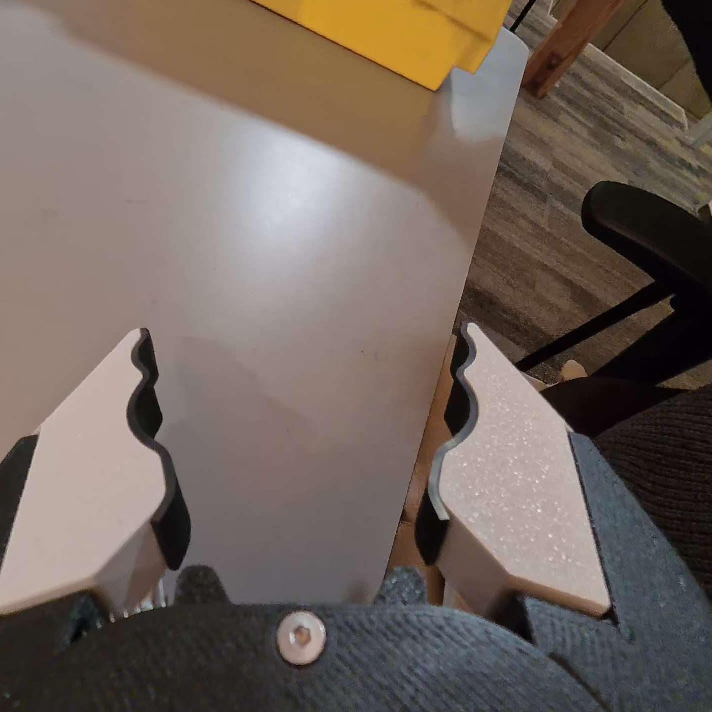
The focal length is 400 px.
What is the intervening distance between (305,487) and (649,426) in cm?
22.9

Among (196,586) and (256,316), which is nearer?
(196,586)

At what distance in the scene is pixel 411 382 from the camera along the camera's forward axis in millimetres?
213

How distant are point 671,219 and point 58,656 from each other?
0.45 m

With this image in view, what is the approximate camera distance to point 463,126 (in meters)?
0.37

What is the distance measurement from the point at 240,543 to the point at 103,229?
5.97 inches

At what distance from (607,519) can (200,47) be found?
340 mm

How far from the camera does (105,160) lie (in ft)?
0.63

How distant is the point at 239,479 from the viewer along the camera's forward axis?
15.3 cm

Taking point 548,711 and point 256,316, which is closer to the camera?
point 548,711

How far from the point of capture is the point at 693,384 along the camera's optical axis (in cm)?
168.3

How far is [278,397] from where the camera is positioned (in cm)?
17.6

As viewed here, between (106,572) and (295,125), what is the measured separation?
285 mm

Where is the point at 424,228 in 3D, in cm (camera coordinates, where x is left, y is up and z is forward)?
(-4.3, 8.5, 27.8)

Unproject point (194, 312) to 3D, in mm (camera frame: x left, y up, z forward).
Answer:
(75, 20, 176)

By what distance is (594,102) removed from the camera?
2.95m

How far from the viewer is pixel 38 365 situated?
0.14m

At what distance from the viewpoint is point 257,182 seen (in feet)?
0.76

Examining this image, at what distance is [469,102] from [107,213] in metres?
0.35

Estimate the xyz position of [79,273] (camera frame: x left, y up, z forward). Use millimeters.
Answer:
(120, 35, 160)
